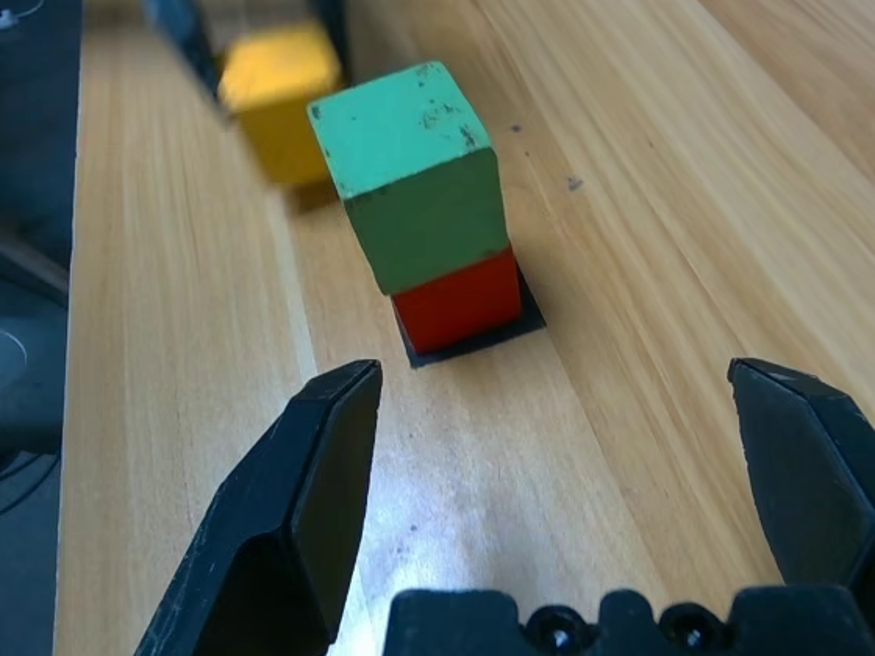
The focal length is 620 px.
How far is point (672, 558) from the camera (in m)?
0.169
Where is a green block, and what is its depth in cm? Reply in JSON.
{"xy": [411, 158], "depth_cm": 15.2}
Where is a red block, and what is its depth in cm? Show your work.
Position in the image: (474, 299)
Edges: (403, 328), (517, 281)
Apparent span = sqrt((517 - 403)^2 + (328 - 281)^2) = 123 px
True span: about 4.0 cm
Distance from the camera = focal length * true span / apparent span = 620 * 4.0 / 123 = 20.2 cm
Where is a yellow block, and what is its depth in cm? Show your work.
Position in the image: (283, 67)
Edges: (268, 30), (304, 184)
Apparent span = sqrt((304 - 268)^2 + (184 - 30)^2) = 158 px
True span: about 6.2 cm
Distance from the camera = focal length * true span / apparent span = 620 * 6.2 / 158 = 24.3 cm
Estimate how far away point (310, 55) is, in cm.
23.6
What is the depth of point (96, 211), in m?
0.269
